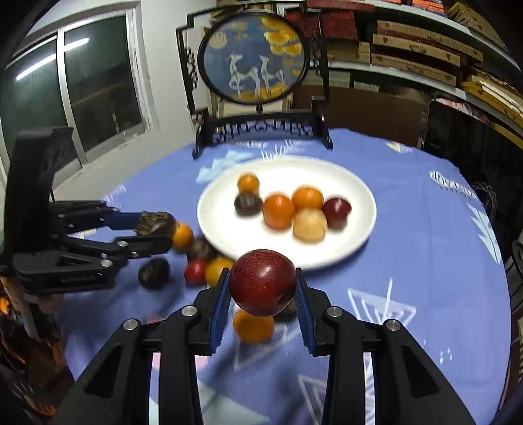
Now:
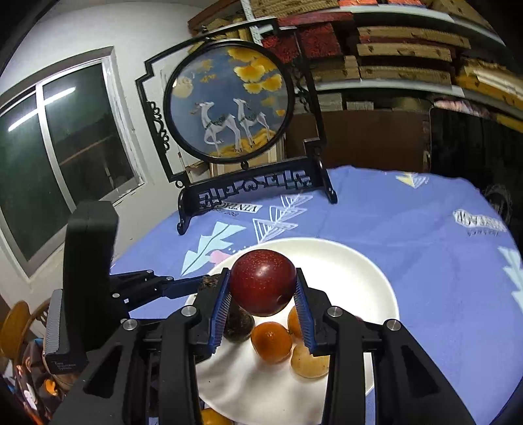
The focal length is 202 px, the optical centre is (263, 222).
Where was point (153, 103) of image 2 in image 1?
[189, 49]
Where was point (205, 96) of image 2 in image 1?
[235, 49]
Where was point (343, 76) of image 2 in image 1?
[354, 58]
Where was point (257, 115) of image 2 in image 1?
[277, 71]
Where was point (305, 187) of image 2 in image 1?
[307, 135]
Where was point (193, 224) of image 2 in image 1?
[206, 152]
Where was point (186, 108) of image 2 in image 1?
[217, 57]
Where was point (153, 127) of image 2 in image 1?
[185, 68]
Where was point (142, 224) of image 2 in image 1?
[144, 167]
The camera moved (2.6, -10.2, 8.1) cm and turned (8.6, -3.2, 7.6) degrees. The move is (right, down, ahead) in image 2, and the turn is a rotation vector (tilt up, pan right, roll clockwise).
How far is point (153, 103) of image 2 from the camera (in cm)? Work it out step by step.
Same point in image 1: (189, 49)
Lens distortion: too large to triangulate
Depth ≈ 37.3 cm
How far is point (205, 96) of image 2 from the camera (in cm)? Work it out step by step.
Same point in image 1: (235, 49)
Lens distortion: too large to triangulate
Depth ≈ 37.6 cm
